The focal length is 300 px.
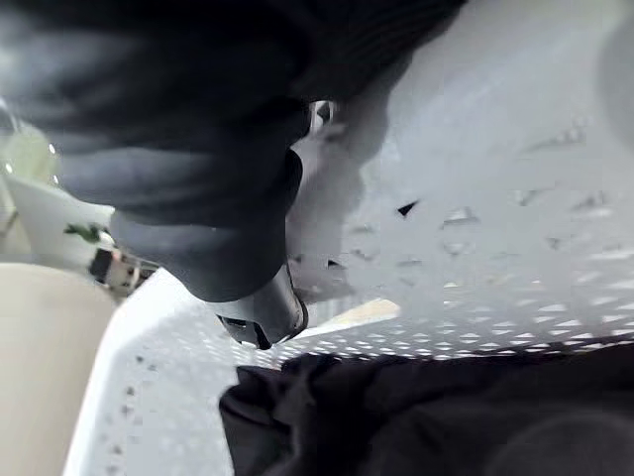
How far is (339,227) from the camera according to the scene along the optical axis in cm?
8.5

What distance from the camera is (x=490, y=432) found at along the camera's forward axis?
0.127 metres

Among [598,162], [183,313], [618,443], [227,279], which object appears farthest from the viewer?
[183,313]

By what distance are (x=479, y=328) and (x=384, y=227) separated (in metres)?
0.076

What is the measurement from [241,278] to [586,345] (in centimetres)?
14.1

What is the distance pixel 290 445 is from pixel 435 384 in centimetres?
8.1

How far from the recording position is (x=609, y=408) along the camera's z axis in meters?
0.114

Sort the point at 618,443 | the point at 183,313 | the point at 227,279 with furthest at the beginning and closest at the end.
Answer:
the point at 183,313, the point at 618,443, the point at 227,279

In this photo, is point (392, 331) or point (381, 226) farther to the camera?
point (392, 331)

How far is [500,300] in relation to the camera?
0.332 feet

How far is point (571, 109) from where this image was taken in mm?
48

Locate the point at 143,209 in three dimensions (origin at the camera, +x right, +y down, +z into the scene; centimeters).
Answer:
(-3.2, -0.7, 5.7)

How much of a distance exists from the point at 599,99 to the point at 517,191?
0.020 m

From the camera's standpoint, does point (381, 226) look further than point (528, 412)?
No

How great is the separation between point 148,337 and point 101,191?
162mm

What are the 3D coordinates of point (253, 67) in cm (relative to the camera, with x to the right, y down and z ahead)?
(-0.8, -2.7, 4.4)

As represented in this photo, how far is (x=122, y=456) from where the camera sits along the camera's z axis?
0.182 meters

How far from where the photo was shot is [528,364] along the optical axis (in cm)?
13.9

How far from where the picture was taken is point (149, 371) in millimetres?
201

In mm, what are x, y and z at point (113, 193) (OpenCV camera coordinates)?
(-35, -10, 53)

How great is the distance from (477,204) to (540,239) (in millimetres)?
20

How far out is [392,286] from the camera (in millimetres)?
105

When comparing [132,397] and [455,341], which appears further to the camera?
[132,397]
